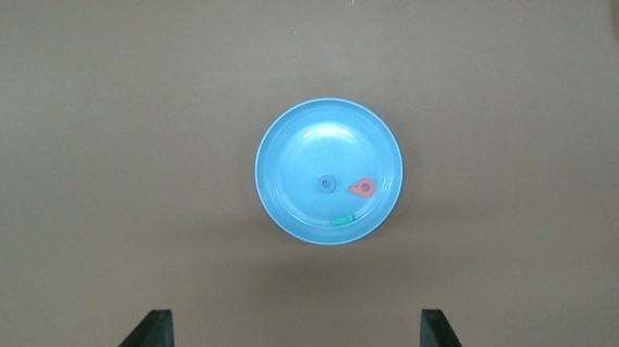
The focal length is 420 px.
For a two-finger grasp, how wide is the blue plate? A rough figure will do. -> 20 cm
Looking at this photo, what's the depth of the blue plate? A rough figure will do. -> 58 cm
